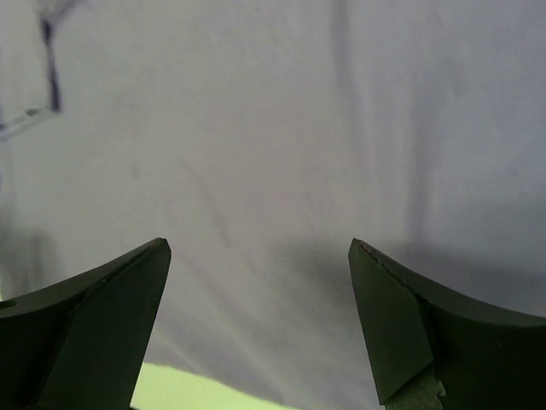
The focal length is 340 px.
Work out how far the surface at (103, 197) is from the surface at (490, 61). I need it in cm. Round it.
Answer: Somewhere around 33 centimetres.
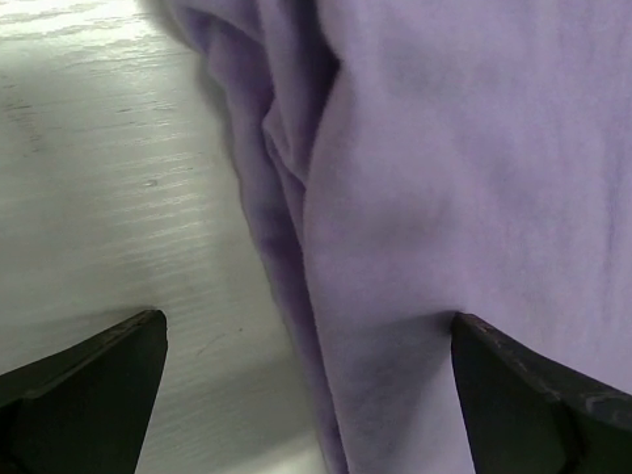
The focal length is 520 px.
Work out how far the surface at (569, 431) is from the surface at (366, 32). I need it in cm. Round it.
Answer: Somewhere around 10 centimetres.
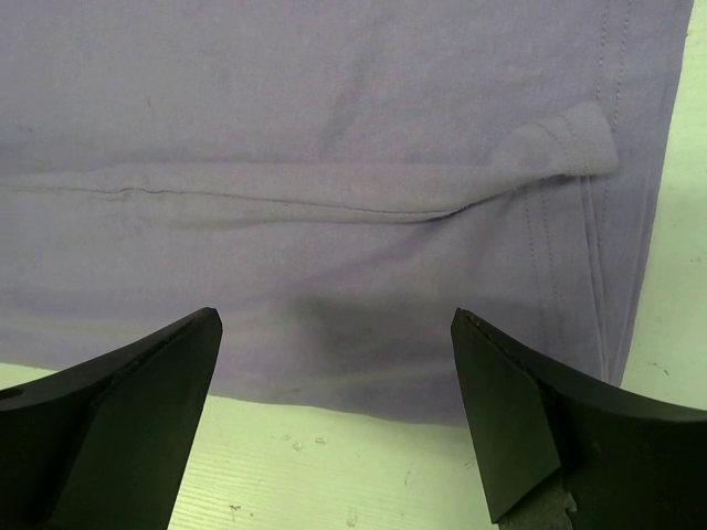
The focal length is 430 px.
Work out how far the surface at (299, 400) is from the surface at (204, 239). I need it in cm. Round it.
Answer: Somewhere around 10 centimetres.
